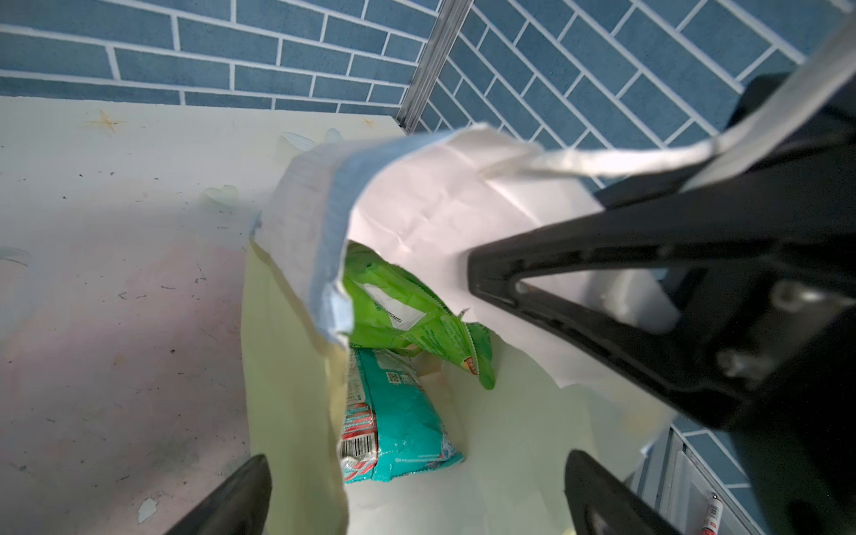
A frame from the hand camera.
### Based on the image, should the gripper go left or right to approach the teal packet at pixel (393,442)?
left

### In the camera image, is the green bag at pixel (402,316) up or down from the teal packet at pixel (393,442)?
up

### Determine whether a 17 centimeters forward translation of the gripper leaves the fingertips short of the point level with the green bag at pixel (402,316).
nope

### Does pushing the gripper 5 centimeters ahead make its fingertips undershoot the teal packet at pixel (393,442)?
yep

